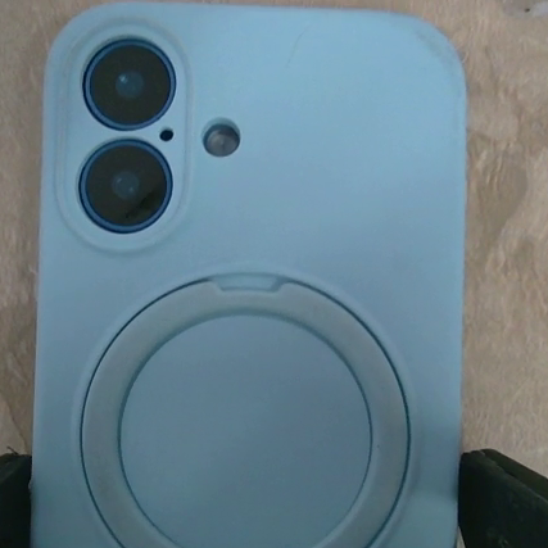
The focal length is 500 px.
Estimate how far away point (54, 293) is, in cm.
8.7
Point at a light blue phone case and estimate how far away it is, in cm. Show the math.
Position in the image: (252, 223)
Opposite edges: (39, 304), (463, 311)
Size in pixels = √((463 - 39)² + (311 - 304)²) = 424 px
Physical size ≈ 7.4 cm
Distance from the camera = focal length × physical size / size in pixels = 500 × 7.4 / 424 = 8.7 cm
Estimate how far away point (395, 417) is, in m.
0.087
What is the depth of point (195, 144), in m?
0.086
